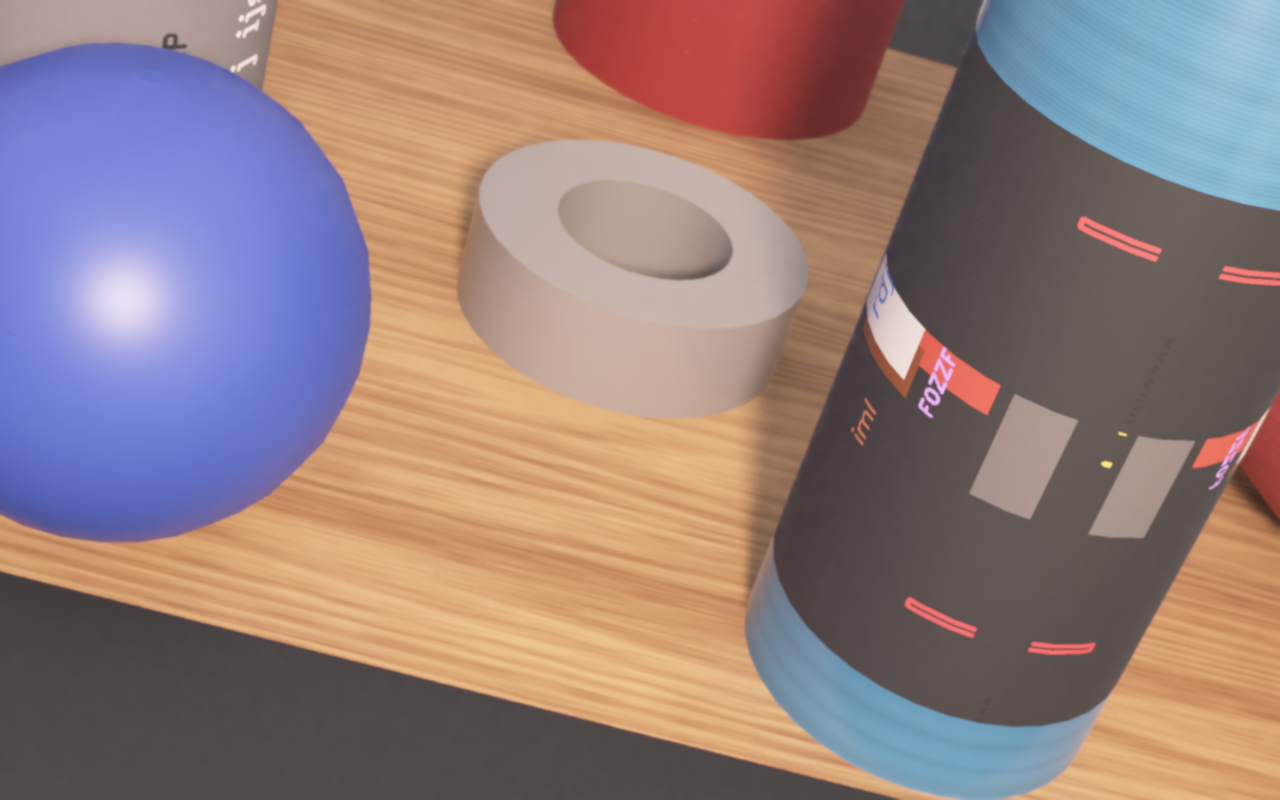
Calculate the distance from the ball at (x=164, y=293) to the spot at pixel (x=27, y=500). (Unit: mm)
35

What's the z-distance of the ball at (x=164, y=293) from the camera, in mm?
237

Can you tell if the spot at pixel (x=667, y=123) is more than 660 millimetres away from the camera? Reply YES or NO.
NO

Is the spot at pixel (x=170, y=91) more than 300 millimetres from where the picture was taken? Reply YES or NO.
NO

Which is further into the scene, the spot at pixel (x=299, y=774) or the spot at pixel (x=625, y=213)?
spot at pixel (x=625, y=213)

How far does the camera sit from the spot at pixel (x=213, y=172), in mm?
243

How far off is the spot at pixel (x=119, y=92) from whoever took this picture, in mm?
245

